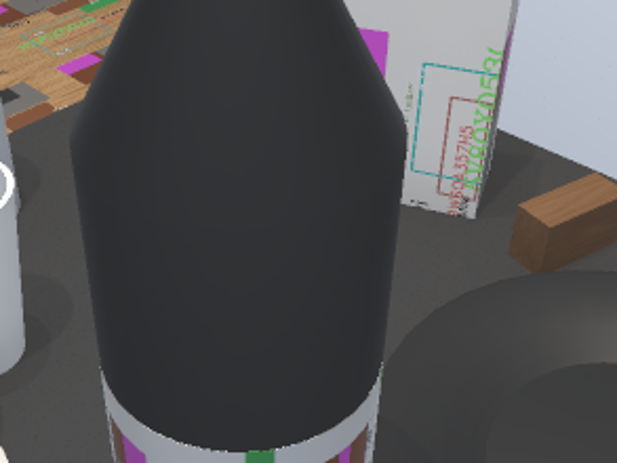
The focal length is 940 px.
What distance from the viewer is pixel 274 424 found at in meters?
0.253

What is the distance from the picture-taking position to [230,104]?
0.671ft

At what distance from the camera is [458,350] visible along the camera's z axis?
1.609 feet

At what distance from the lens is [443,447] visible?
1.463ft

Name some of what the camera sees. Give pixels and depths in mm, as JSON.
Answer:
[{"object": "block", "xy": [567, 224], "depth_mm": 543}]

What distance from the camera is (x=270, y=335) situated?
232mm

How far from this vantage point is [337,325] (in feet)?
0.790
